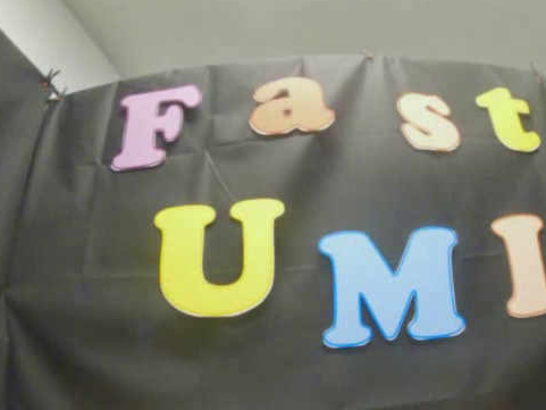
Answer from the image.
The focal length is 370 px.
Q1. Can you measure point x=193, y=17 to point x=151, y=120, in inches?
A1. Approximately 65.0 inches

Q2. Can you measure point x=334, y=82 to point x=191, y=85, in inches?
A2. Approximately 19.5 inches

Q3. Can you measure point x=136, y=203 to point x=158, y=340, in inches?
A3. Approximately 17.6 inches

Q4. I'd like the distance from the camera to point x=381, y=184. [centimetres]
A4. Approximately 97.5 centimetres

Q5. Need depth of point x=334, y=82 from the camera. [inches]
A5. Approximately 46.0 inches

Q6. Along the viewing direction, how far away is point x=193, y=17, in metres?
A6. Approximately 2.259 metres

